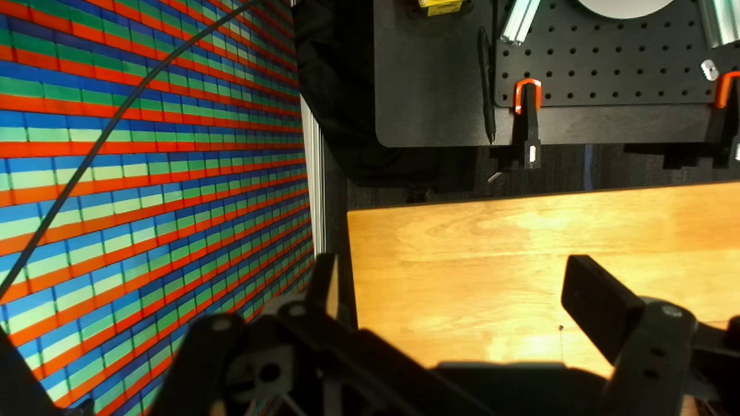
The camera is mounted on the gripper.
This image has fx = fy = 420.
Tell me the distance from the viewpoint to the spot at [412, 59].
Its depth is about 0.529 m.
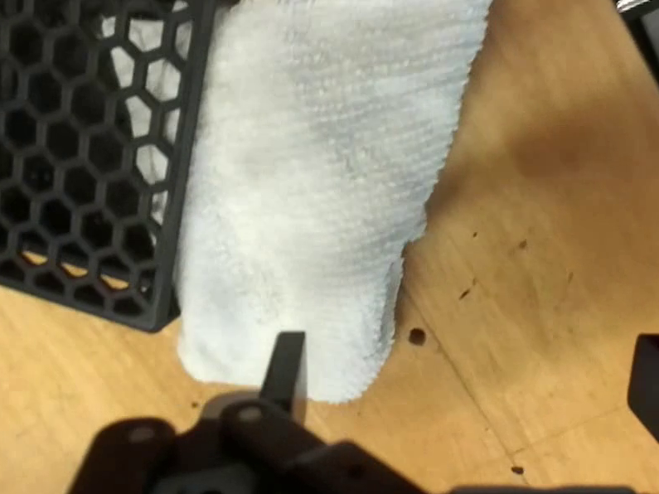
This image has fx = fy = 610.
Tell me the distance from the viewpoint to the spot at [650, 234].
Its depth is about 0.272 m.
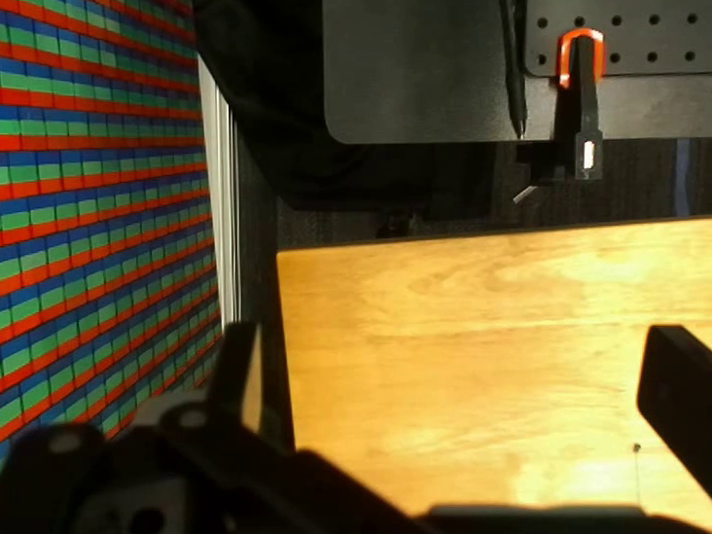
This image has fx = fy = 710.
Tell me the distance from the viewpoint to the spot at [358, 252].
Its depth is about 0.456 m.
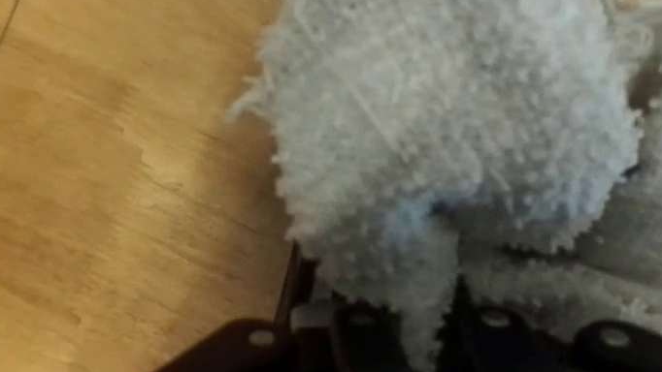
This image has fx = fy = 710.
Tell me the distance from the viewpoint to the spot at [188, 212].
Its depth is about 0.278 m.
